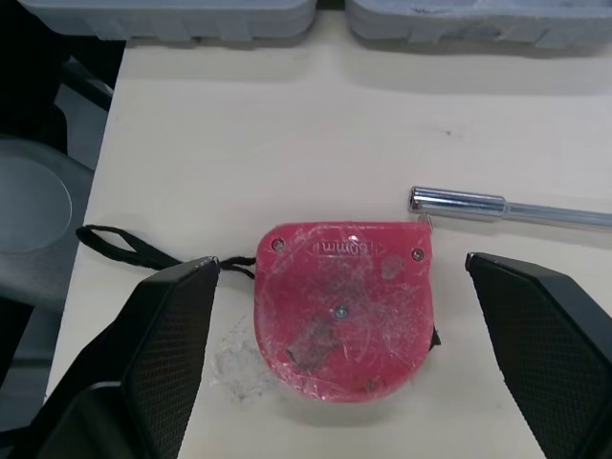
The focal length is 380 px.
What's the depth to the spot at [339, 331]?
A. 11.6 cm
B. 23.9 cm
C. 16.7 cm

A.

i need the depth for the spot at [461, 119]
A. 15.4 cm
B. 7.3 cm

A.

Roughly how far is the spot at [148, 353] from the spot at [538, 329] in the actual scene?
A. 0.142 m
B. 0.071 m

B.

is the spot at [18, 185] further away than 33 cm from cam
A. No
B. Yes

A.

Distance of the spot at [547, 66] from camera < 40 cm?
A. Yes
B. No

A.

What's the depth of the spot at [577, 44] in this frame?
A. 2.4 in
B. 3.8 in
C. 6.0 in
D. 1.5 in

C.

